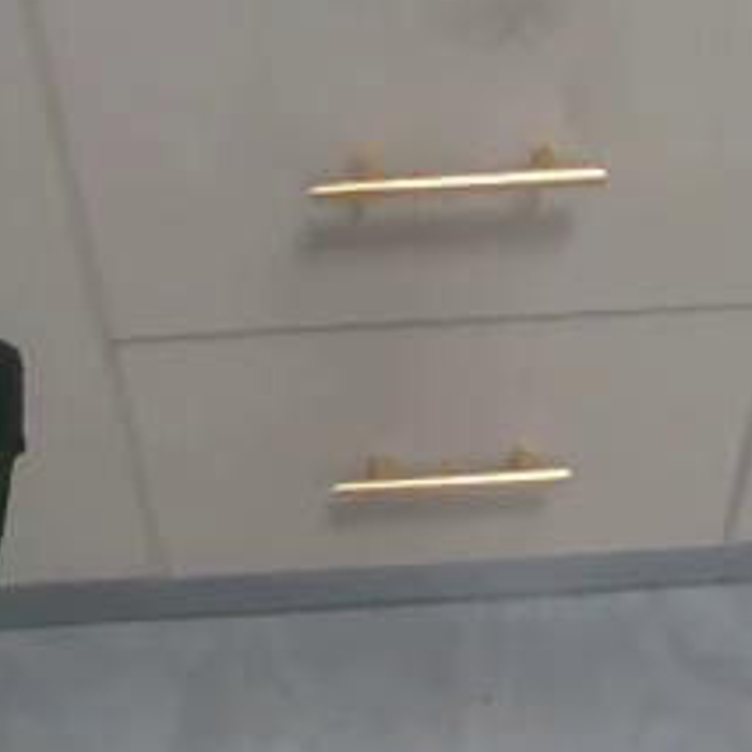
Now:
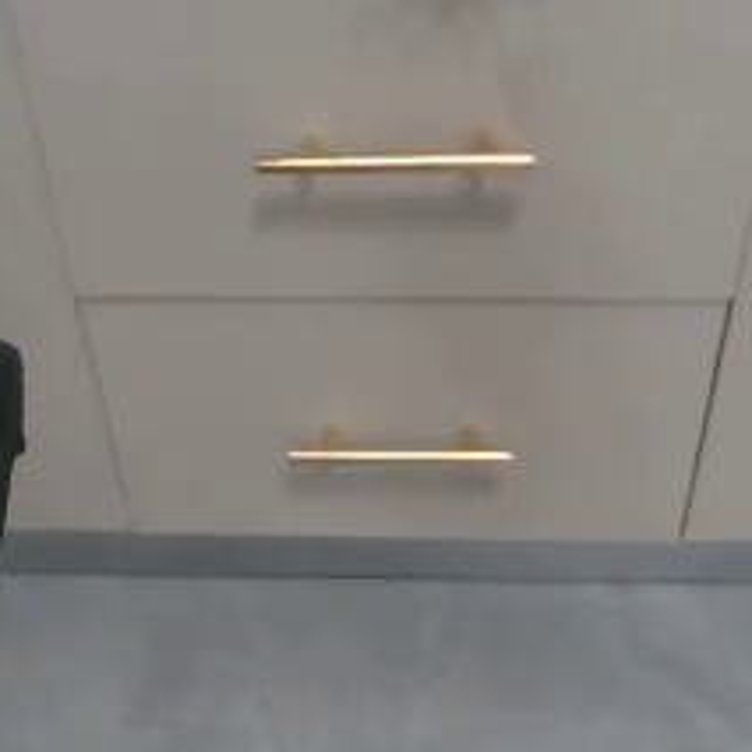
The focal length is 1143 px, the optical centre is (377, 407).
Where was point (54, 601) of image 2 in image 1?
[85, 652]
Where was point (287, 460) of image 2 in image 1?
[331, 493]
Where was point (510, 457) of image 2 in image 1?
[565, 473]
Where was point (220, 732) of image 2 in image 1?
out of view
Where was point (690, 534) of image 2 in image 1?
[735, 536]
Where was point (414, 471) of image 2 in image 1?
[461, 494]
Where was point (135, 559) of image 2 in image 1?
[157, 601]
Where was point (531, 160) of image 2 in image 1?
[599, 174]
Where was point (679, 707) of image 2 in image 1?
[732, 712]
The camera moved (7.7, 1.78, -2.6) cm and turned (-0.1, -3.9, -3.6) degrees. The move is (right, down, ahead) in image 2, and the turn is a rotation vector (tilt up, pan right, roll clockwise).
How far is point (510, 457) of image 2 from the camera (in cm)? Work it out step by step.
Match in image 1: (565, 473)
Lens distortion: small
With the camera's turn undone = (565, 473) rotated by (0.1, 3.9, 3.6) degrees = (641, 486)
Disparity in x = 641 − 510 = 131 px
Pixels from centre = 641 − 377 = 264 px
Depth = (focal length × move right − pixels from centre × move ahead) / disparity = (1143 × 7.7 − 264 × (-2.6)) / 131 = (8801.1 − (-686.4)) / 131 = 9487.5 / 131 = 72.4 cm
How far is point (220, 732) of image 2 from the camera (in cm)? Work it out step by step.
Match in image 1: out of view, so can't triangulate
Depth ≈ 82.6 cm
